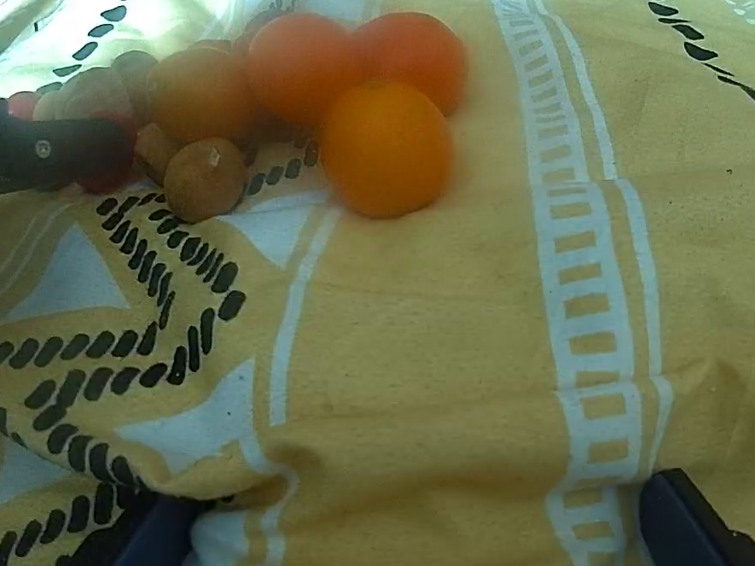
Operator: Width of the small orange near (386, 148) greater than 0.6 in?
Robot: yes
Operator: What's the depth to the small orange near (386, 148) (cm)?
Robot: 12.7 cm
